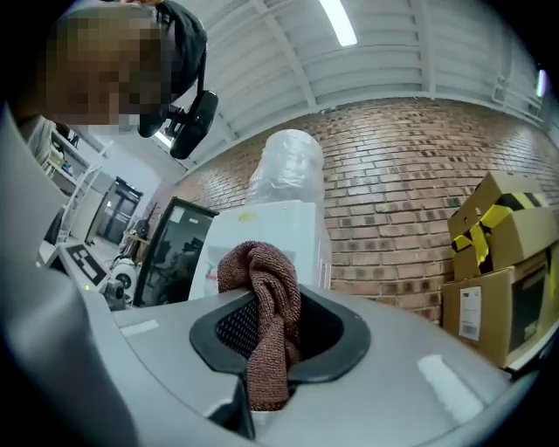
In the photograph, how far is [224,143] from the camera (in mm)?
2305

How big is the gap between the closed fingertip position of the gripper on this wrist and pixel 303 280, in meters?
0.092

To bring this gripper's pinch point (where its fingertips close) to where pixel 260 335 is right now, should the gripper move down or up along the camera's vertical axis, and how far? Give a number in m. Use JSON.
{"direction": "down", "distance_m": 0.028}

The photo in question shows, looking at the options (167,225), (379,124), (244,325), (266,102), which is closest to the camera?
(244,325)

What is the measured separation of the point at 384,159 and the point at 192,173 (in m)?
3.179

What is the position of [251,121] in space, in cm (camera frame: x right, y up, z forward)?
(-50.5, 166.5, 190.7)

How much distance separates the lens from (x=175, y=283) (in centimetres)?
60.8

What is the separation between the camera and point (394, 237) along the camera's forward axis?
468 millimetres

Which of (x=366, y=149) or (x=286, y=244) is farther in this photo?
(x=366, y=149)

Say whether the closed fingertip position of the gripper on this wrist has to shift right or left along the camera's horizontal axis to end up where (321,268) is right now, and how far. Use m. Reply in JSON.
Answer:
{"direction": "right", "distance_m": 0.090}

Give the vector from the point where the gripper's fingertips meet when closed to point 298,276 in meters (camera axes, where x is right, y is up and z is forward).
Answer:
(0.032, -0.032, 0.082)

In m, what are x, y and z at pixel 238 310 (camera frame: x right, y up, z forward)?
(-0.024, -0.051, 0.064)

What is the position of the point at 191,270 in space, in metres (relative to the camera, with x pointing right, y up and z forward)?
(-0.539, -0.302, 0.672)

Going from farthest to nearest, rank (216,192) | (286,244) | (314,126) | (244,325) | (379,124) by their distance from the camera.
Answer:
(216,192)
(314,126)
(379,124)
(286,244)
(244,325)

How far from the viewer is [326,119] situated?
43.82 inches

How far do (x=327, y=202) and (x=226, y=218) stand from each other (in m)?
0.551

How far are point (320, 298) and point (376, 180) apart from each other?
0.783 meters

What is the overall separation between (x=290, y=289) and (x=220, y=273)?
0.059 meters

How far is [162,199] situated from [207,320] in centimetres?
427.2

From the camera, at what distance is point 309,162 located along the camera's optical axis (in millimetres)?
423

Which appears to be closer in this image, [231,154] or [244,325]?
[244,325]

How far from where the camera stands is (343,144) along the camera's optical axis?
0.845m

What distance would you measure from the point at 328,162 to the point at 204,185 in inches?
64.87

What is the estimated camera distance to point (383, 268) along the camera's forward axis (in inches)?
17.43

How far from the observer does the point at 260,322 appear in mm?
76

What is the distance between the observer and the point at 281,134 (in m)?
0.496

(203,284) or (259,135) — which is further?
(259,135)
